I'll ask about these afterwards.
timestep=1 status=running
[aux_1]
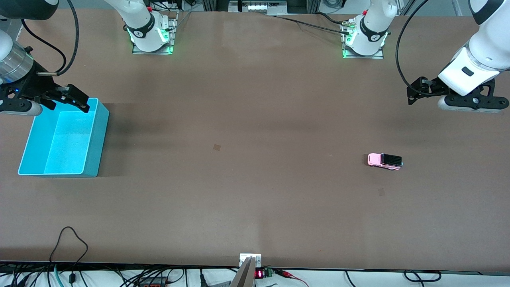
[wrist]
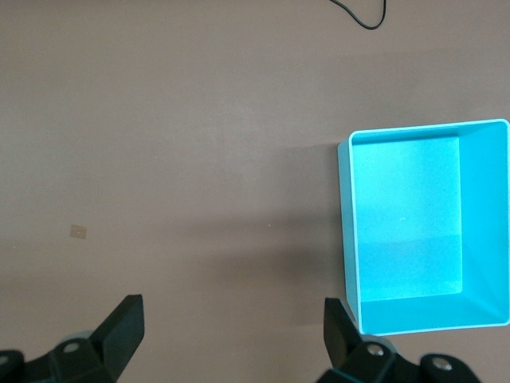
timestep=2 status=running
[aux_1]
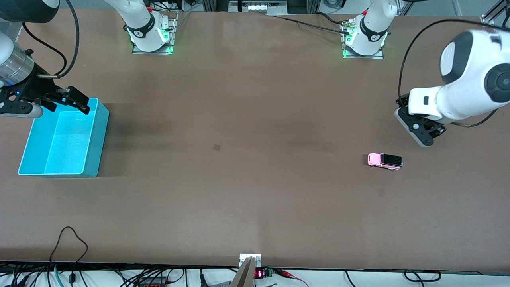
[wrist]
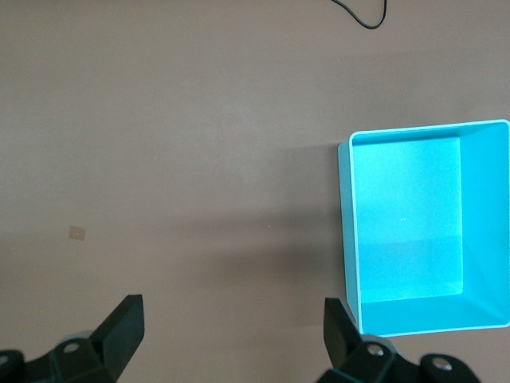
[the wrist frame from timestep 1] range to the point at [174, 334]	58.3 cm
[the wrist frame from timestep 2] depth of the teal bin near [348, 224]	50.7 cm
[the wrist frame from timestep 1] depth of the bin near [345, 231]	54.1 cm
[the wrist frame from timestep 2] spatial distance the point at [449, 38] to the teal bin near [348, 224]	37.7 cm
